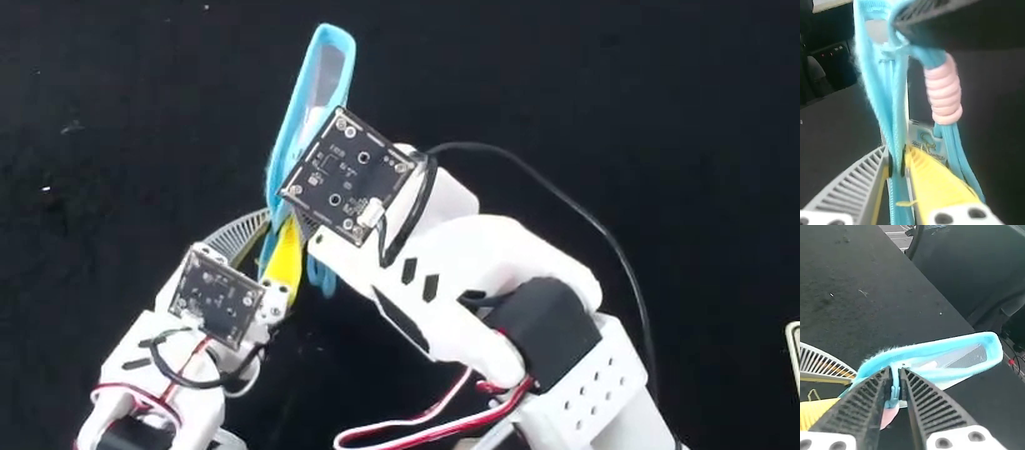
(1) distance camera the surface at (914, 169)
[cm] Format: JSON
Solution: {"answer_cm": 10.2}
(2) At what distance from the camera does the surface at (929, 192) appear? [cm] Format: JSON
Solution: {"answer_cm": 8.6}
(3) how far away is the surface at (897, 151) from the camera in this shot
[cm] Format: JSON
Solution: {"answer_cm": 12.3}
